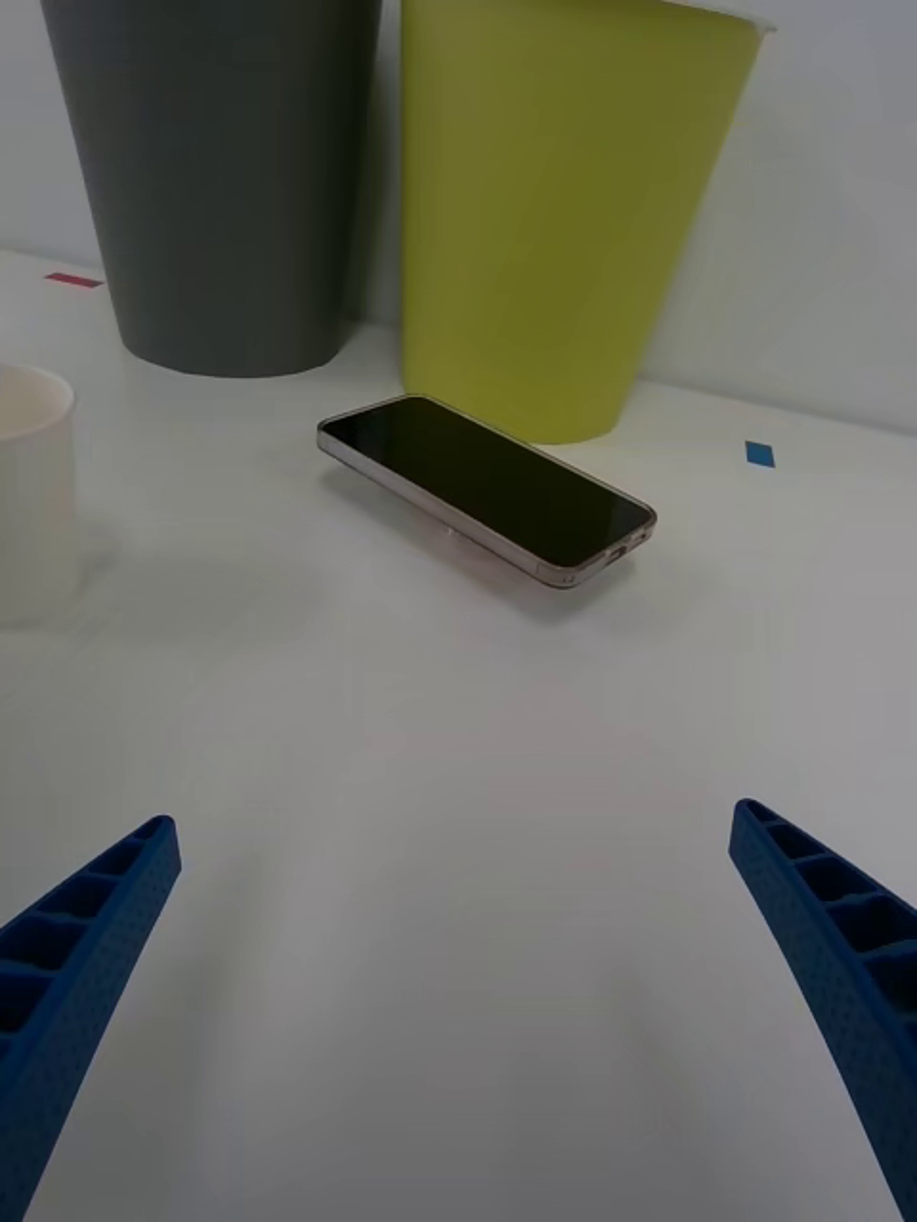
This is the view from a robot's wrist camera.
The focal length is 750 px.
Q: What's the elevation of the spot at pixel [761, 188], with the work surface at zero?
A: 147 mm.
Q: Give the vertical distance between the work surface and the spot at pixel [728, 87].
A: 200 mm.
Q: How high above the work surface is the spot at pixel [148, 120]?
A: 147 mm.
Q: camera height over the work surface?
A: 206 mm.
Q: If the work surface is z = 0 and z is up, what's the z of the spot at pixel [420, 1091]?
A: 0 mm.
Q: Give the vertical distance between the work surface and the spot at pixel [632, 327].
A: 75 mm.
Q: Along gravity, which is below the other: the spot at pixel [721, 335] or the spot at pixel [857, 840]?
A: The spot at pixel [857, 840].
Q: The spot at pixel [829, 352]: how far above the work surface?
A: 48 mm.
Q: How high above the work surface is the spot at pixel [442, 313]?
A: 70 mm.
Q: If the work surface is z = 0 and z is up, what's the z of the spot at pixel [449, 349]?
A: 50 mm.
